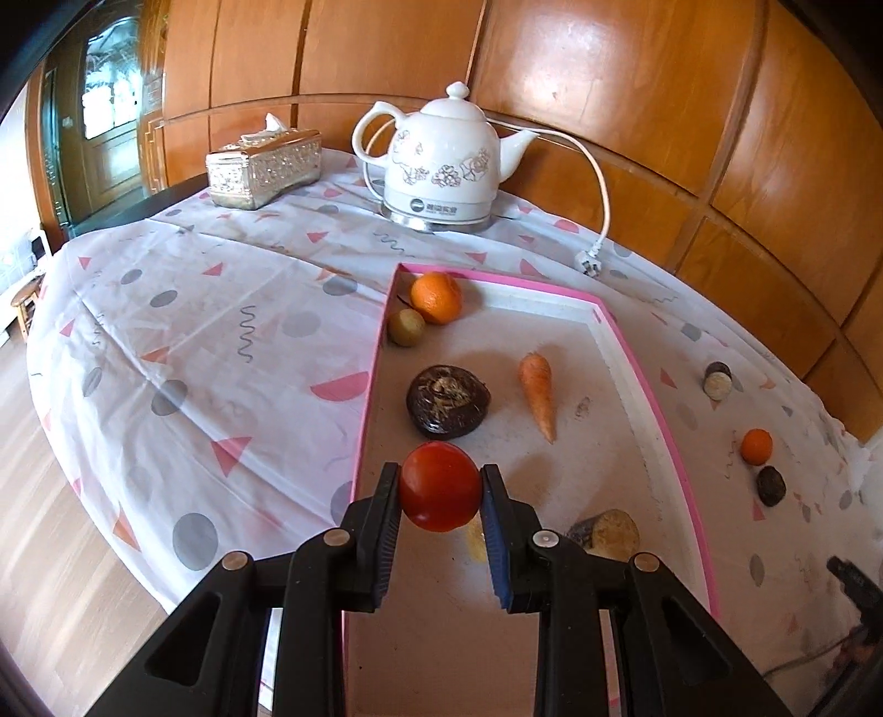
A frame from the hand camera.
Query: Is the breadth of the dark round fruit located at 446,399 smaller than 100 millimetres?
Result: Yes
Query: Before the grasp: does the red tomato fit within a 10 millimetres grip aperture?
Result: No
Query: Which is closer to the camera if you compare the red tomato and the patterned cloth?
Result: The red tomato
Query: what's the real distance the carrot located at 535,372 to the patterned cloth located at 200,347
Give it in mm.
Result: 241 millimetres
